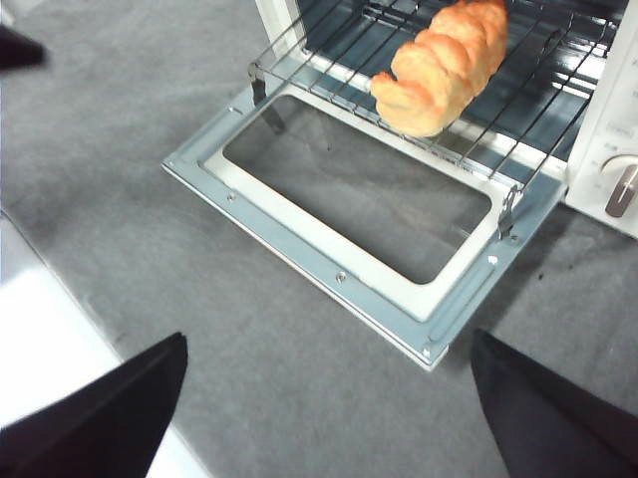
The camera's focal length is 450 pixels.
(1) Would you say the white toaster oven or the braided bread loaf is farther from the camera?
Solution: white toaster oven
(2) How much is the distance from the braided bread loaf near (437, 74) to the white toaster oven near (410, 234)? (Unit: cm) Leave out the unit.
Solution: 13.2
